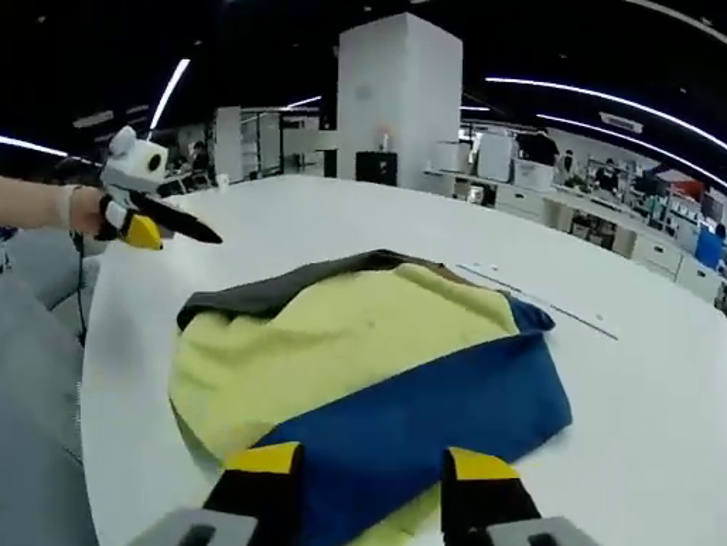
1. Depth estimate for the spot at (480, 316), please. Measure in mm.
334mm
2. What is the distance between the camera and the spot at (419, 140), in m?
2.836m
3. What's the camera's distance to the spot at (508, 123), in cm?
520.2cm
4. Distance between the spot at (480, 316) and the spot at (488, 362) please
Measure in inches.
4.2in
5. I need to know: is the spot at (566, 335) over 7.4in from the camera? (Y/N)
Y
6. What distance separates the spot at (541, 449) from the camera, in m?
0.172m
